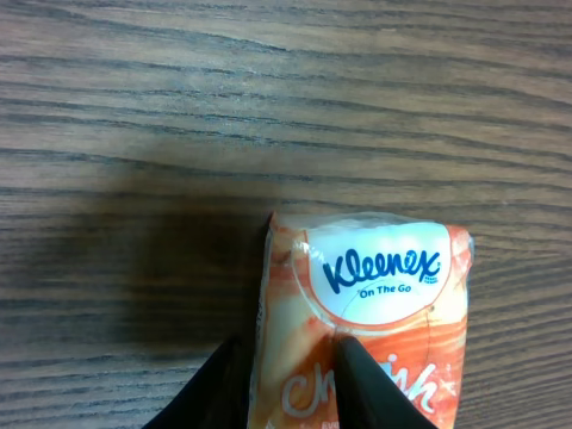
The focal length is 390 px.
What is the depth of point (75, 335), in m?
0.101
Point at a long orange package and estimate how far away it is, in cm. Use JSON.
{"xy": [366, 273], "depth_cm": 9.1}
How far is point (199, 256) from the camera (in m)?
0.107
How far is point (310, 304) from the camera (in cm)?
8.8
